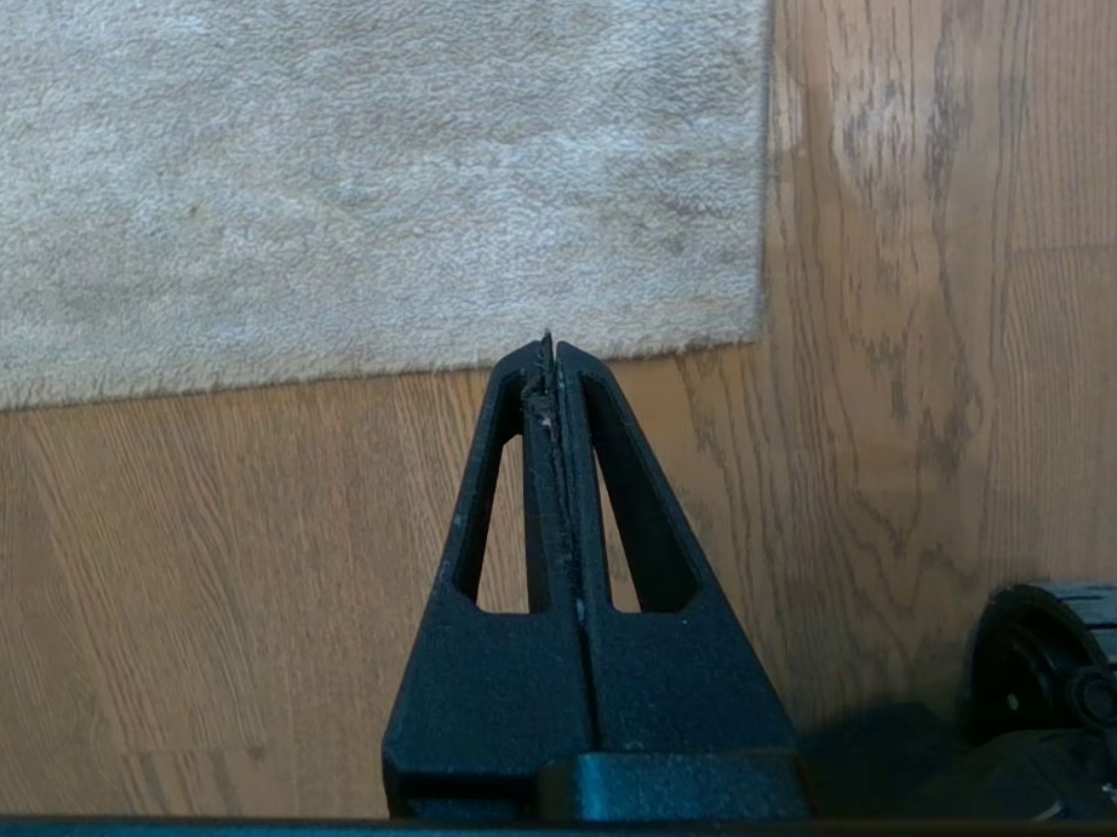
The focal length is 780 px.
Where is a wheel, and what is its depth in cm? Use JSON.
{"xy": [1087, 663], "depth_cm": 44.7}
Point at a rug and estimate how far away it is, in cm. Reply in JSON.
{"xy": [90, 184], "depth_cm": 47.5}
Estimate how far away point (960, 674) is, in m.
0.557
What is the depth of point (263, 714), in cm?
59.1
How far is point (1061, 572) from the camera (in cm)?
53.0
